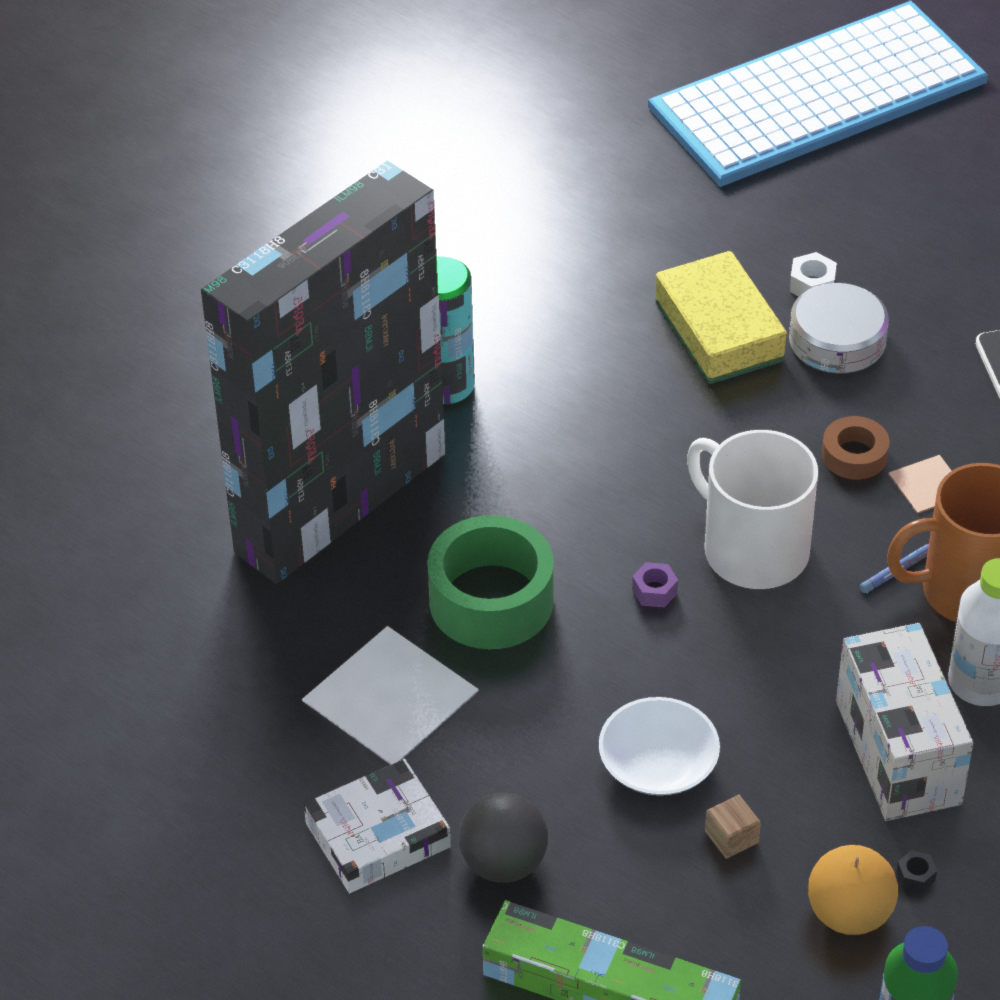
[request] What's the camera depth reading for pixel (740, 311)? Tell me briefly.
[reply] I'd say 250 centimetres.
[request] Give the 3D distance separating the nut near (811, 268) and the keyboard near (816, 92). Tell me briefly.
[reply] That's roughly 24 centimetres.
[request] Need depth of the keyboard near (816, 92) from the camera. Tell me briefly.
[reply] Depth: 273 centimetres.
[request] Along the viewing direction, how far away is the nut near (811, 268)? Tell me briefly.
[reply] Roughly 257 centimetres.
